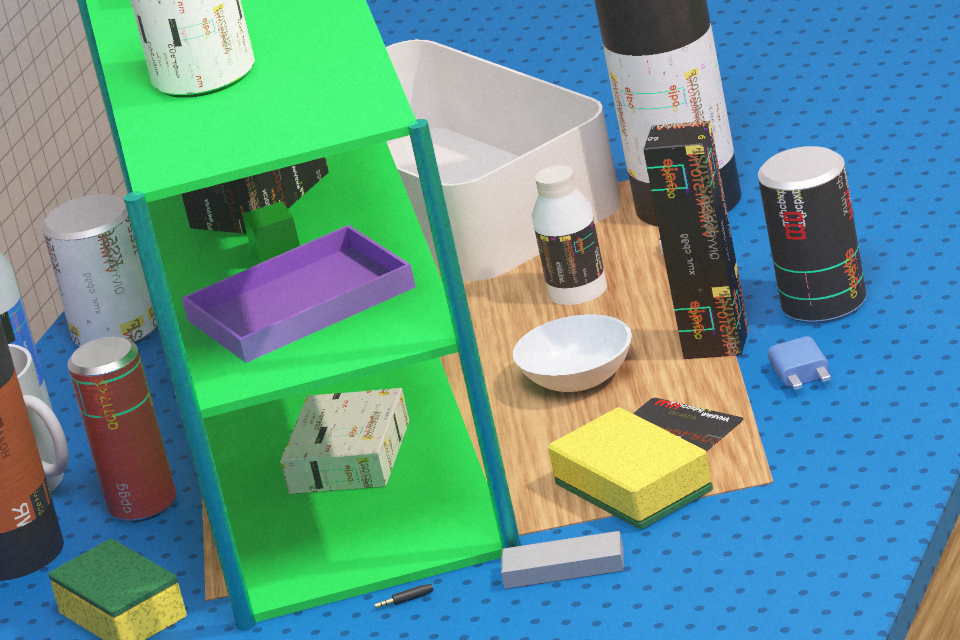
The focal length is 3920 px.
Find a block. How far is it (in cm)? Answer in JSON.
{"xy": [562, 560], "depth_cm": 273.1}
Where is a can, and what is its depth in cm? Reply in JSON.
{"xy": [812, 234], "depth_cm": 295.1}
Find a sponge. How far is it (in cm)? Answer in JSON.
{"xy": [630, 467], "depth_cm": 278.7}
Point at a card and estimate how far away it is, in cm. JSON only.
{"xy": [689, 421], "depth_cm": 289.5}
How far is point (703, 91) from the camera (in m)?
3.128
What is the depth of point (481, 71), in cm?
332.9
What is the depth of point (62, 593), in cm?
280.7
